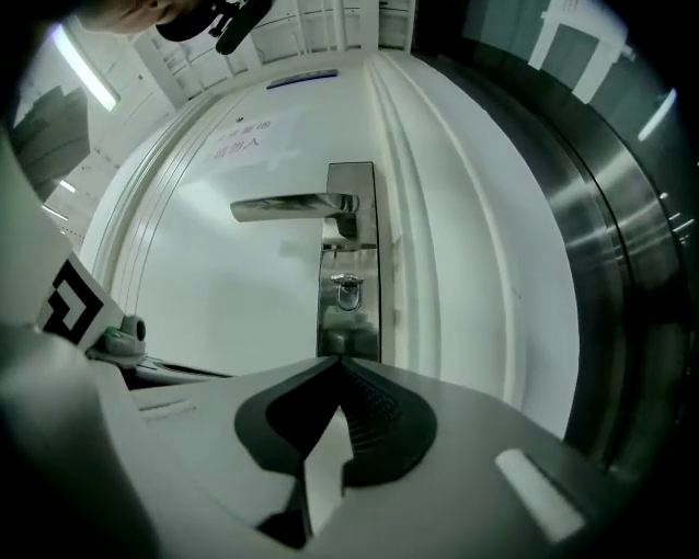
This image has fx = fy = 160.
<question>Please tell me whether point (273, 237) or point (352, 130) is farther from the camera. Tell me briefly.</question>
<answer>Point (352, 130), by depth.</answer>
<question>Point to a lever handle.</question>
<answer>(293, 206)</answer>
